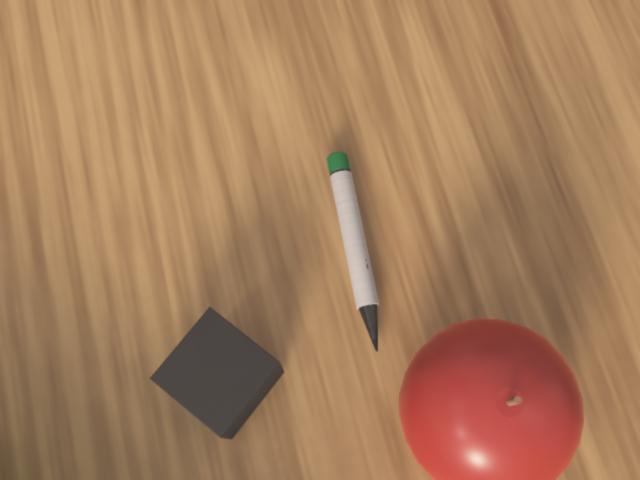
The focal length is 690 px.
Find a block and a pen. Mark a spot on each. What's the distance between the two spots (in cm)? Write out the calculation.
Block: pixel (218, 374), depth: about 26.8 cm
Pen: pixel (354, 242), depth: about 31.1 cm
Offset in the image plane: about 7.5 cm
Depth offset = 31.1 - 26.8 = 4.3 cm
Total distance = sqrt(offset in the image plane^2 + depth offset^2) = sqrt(7.5^2 + 4.3^2) = 8.6 cm
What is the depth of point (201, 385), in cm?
26.7
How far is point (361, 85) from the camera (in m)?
0.346
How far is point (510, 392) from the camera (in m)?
0.239
